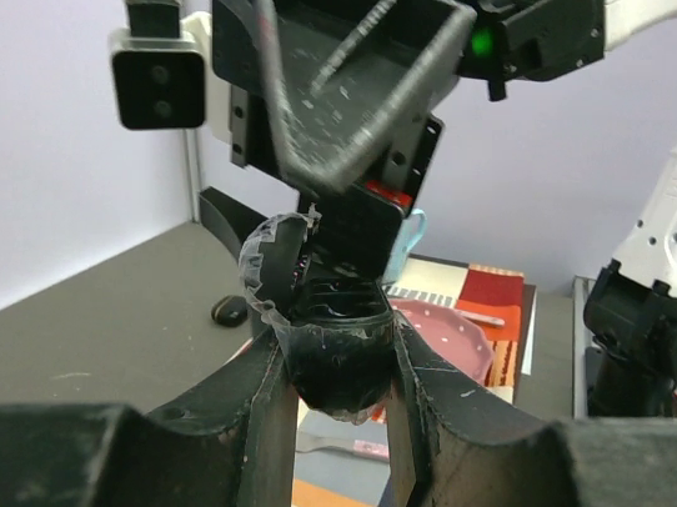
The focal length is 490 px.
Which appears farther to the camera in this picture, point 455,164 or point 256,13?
point 455,164

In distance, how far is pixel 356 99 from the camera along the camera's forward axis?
12.7 centimetres

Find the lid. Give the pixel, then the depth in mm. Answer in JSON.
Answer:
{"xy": [272, 257], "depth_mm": 117}

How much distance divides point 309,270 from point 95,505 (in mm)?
109

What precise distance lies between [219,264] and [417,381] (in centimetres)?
73.4

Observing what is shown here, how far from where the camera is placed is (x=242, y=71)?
197 mm

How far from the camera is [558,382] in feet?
1.750

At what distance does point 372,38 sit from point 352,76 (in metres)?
0.018

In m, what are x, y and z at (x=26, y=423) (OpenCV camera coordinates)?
(-0.022, 0.012, 0.033)

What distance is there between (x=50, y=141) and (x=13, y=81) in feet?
0.300

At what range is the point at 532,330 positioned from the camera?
63.2 centimetres

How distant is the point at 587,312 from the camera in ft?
1.501

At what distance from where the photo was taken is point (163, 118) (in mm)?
238

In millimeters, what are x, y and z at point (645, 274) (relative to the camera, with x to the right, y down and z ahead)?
(263, 18, 414)

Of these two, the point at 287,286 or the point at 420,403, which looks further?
the point at 287,286

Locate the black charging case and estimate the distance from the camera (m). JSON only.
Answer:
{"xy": [335, 366], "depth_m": 0.104}

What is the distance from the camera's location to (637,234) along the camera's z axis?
42.6 centimetres

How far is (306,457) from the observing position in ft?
0.281

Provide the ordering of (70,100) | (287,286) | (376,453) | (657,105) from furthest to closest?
(70,100) > (657,105) > (287,286) > (376,453)
